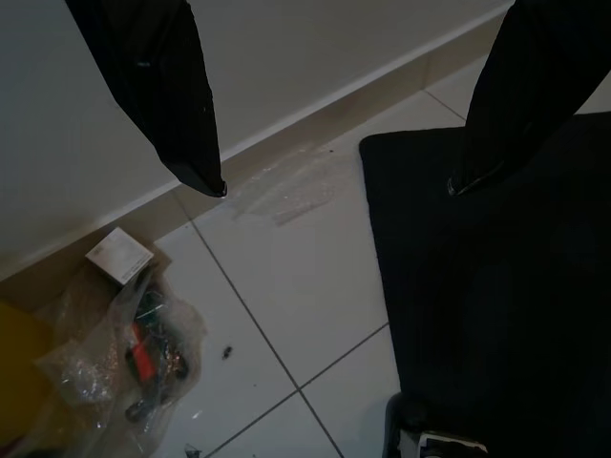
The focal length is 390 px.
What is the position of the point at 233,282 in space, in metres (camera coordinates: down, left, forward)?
(0.104, 0.129, 0.692)

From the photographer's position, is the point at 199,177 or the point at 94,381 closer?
the point at 199,177

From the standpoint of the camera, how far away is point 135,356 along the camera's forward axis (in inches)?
23.16

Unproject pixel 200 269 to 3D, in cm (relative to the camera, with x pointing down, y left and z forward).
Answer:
(8.1, 19.0, 70.3)

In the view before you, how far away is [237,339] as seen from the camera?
2.133 ft

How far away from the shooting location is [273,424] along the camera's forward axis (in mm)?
595

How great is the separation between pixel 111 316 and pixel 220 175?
0.58 m

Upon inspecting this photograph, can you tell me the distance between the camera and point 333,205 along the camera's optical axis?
29.63 inches

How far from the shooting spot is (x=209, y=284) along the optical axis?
0.69 metres

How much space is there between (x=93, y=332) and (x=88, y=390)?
8.4 cm

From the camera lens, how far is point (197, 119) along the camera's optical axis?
0.285 ft

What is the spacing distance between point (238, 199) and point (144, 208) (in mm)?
180

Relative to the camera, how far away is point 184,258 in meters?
0.71

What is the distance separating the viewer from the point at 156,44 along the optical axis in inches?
2.64

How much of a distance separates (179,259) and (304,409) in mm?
338

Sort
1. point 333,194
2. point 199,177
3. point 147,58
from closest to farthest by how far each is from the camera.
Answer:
point 147,58
point 199,177
point 333,194

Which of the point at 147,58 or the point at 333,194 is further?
the point at 333,194

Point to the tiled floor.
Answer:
(287, 316)
